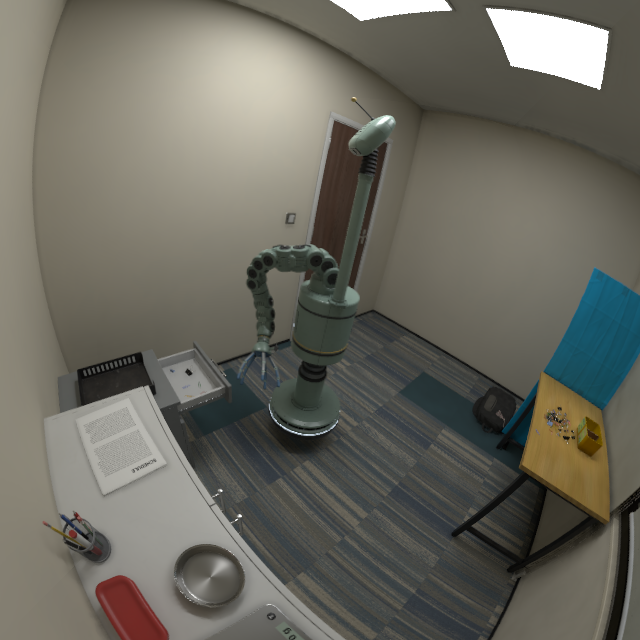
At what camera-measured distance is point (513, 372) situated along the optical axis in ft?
8.135

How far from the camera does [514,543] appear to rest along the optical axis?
3.583 feet

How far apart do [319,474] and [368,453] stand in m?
0.377

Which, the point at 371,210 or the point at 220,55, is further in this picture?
the point at 371,210

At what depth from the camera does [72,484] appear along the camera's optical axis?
45.6 cm

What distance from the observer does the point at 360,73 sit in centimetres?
169.3

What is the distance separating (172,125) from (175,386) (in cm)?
137.5

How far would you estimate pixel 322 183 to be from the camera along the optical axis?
2.070 meters

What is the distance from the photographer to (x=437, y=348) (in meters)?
3.095

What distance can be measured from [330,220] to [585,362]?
7.517 ft

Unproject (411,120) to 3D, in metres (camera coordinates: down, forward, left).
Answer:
(-2.111, 2.389, -0.968)

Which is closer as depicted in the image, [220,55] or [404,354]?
[220,55]

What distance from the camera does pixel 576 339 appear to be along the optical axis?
53.07 inches

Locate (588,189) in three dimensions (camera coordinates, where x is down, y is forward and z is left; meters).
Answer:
(-1.166, 1.533, -2.398)

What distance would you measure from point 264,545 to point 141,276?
1.606 metres

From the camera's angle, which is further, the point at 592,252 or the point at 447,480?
the point at 592,252

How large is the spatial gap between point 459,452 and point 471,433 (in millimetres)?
278

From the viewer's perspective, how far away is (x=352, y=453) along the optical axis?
1.694 metres

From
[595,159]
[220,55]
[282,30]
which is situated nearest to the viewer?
[220,55]

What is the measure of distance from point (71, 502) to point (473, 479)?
215.6 centimetres

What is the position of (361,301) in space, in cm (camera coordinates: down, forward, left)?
(-21.8, 333.0, -49.0)

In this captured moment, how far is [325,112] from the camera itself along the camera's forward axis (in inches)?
67.76

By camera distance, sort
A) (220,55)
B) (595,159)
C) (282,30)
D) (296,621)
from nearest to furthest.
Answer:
(296,621)
(220,55)
(282,30)
(595,159)
